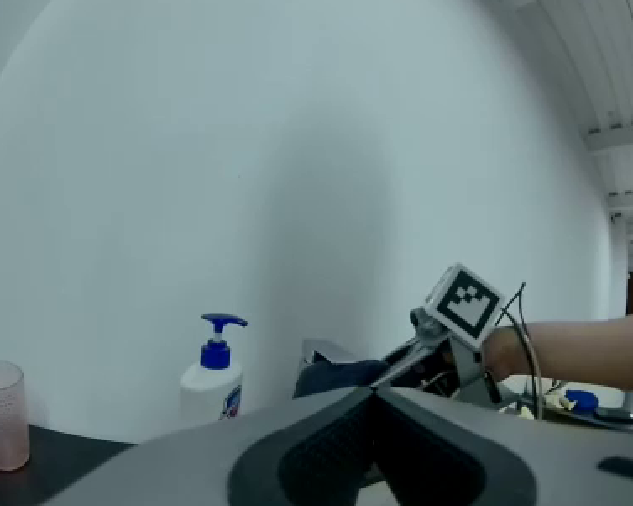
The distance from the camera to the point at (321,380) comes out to 25.6 cm.
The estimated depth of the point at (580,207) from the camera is 111.4 cm.
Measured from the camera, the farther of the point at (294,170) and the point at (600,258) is the point at (600,258).
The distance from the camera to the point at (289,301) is 38.1 cm.
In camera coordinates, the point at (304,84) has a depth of 39.7 cm.
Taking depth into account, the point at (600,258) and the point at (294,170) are 276.6 cm apart.
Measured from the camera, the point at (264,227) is 36.9 cm away.
